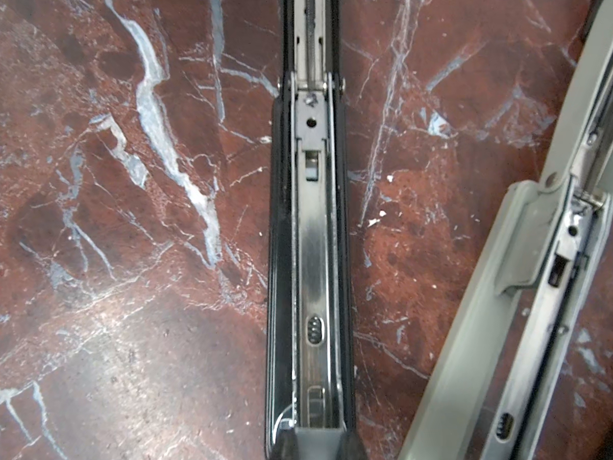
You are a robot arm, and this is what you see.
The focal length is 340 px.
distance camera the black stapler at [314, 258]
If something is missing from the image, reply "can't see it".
approx. 122 mm
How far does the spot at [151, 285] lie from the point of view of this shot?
approx. 148 mm
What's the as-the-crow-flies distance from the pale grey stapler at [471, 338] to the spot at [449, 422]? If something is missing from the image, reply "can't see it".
approx. 32 mm
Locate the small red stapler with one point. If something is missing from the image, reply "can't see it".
can't see it
